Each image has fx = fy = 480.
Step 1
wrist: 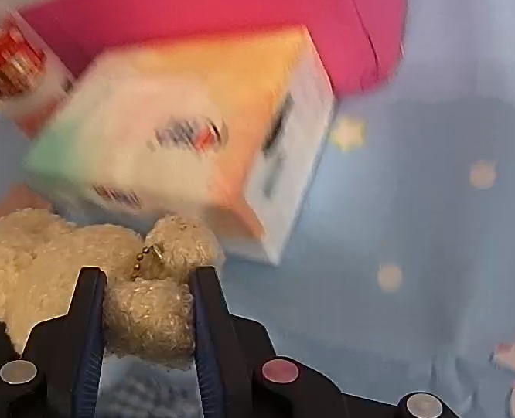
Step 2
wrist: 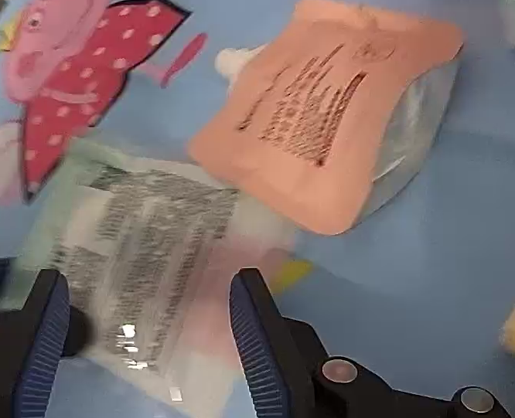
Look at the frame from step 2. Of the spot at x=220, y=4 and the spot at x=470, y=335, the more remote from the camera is the spot at x=220, y=4.
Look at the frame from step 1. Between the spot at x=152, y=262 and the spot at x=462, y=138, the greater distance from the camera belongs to the spot at x=462, y=138.
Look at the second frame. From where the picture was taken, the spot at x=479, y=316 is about 10.3 centimetres away.
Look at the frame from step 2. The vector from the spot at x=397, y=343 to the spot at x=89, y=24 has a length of 23.9 centimetres.
